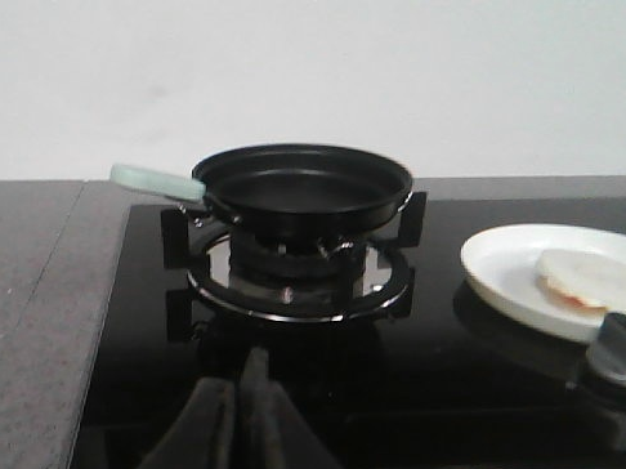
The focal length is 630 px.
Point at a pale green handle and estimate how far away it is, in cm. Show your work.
Position in the image: (180, 187)
Edges: (111, 173), (203, 192)
Span in pixels = sqrt((203 - 111)^2 + (192 - 173)^2) = 94 px
Physical span ≈ 6.1 cm
Distance = focal length * physical span / span in pixels = 630 * 6.1 / 94 = 40.9 cm
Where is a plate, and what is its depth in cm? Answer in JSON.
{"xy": [497, 257], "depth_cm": 52.4}
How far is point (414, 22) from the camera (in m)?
0.70
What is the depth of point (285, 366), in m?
0.40
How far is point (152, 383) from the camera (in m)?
0.38
